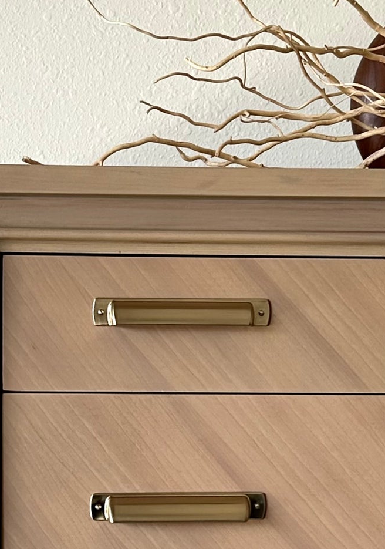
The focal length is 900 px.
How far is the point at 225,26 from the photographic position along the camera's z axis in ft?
3.74

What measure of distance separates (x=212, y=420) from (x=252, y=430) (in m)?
0.03

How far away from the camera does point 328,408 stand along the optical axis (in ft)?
2.37

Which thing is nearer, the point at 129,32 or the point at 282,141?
the point at 282,141

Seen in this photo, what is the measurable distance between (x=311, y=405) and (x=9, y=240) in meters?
0.27

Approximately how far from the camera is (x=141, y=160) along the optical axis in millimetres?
1114

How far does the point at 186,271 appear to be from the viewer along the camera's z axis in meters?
0.73

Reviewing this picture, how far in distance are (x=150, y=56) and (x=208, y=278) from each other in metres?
0.49

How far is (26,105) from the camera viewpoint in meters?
1.12

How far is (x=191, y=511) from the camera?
0.69 m

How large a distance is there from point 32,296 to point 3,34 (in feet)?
1.72

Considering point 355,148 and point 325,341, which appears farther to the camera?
point 355,148

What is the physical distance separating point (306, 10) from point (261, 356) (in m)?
0.58

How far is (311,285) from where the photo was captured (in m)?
0.73

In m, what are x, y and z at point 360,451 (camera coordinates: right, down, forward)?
(0.13, 0.14, 0.72)

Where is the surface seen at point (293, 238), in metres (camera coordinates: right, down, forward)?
(0.08, -0.03, 0.73)

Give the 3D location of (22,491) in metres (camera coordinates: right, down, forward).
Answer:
(-0.13, 0.17, 0.69)

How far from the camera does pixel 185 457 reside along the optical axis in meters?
0.71

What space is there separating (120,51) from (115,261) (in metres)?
0.49

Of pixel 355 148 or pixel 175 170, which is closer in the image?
pixel 175 170

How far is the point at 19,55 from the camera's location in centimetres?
112
